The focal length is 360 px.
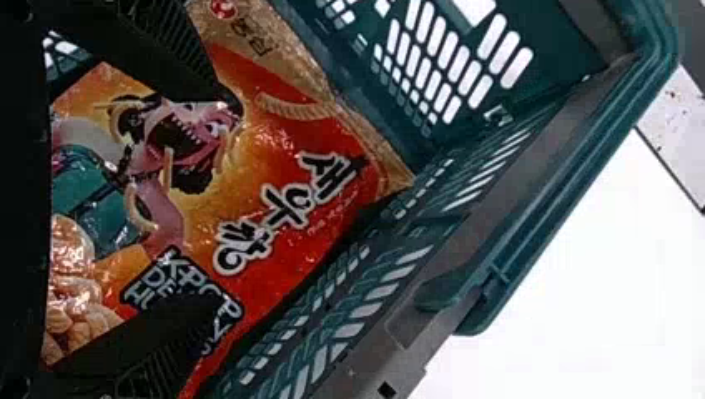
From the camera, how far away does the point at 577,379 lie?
37.5cm

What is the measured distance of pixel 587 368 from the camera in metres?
0.380

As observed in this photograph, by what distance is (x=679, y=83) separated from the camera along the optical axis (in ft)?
4.754

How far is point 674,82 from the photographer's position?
144.3 cm

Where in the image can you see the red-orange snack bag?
[275,125]
